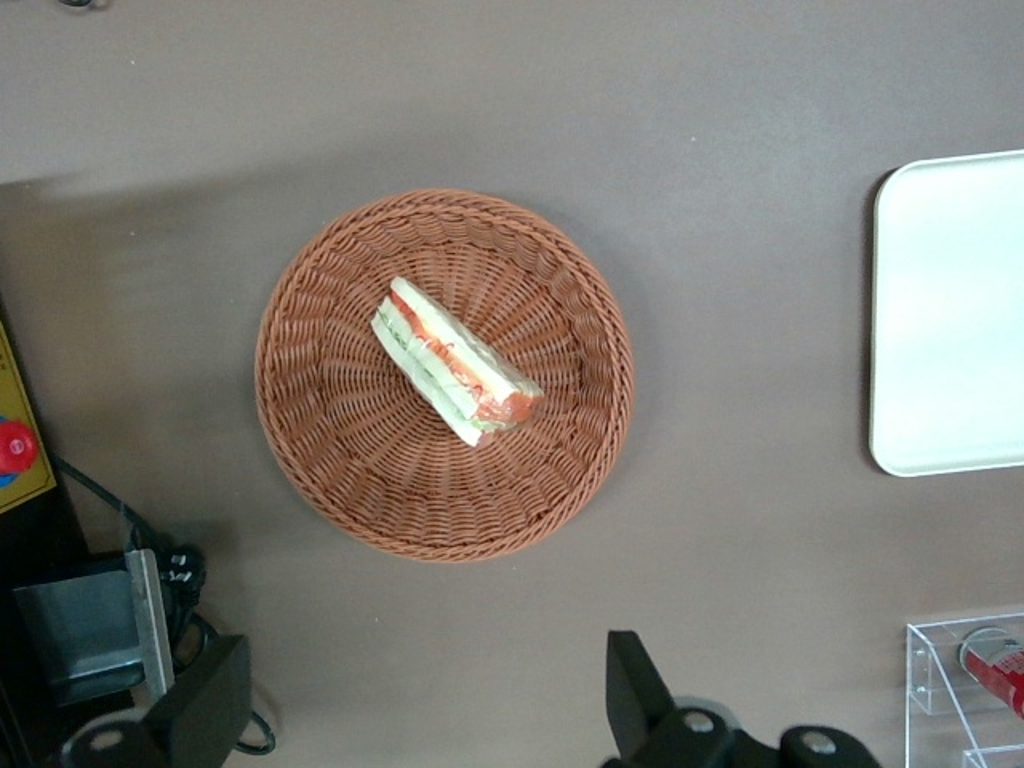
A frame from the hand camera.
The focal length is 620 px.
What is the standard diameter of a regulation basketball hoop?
A regulation basketball hoop has an inner diameter of 18 inches, or about 46 centimetres.
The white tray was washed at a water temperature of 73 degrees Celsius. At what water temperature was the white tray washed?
The white tray was washed at 73 degrees Celsius.
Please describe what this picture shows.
The picture shows a sandwich in a round brown woven basket on a greyish surface, with a white tray to the right, a red and silver can in a clear holder at the lower right, and dark equipment with a red button at the left.
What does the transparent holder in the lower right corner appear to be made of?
Clear plastic or acrylic
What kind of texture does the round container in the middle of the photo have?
A woven, wicker-like texture
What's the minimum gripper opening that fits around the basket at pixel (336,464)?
11.5in
